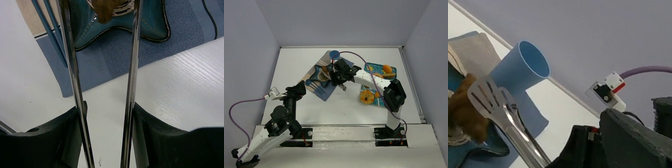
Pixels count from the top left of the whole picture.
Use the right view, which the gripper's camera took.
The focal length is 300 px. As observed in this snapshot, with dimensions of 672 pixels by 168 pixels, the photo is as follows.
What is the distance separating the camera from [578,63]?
0.880 meters

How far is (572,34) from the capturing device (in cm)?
80.9

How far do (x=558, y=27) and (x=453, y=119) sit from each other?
1.390 feet

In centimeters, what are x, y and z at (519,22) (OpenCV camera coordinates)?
(-10.5, -15.9, 77.0)

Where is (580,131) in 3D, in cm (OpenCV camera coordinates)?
(2.2, 5.4, 34.4)

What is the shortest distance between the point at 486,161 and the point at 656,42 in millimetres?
590

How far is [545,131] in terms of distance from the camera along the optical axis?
2.311 ft

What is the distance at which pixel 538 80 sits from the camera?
553 mm

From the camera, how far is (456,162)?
0.411 metres

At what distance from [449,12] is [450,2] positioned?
5.6 centimetres

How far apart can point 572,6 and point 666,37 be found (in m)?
0.283

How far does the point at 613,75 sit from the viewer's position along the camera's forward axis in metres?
0.368

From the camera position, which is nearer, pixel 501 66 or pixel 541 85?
pixel 501 66

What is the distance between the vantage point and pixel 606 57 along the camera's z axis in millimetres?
875

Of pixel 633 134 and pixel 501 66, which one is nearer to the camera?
pixel 633 134

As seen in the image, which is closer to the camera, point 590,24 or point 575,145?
point 575,145

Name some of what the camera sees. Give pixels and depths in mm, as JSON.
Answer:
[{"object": "bread", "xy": [462, 111], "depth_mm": 444}]

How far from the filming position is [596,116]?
3.347 feet
